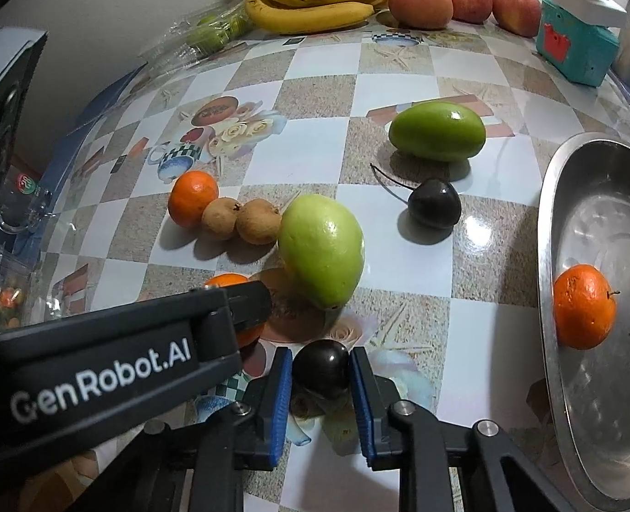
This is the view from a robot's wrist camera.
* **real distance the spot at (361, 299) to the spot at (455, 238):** 6.0 cm
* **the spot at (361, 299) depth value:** 13.5 cm
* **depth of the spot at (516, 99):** 15.7 cm
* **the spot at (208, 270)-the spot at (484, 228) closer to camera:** The spot at (484, 228)
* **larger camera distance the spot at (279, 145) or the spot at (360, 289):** The spot at (279, 145)
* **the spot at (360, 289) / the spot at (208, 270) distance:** 9.2 cm
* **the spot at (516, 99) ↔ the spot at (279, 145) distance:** 19.6 cm
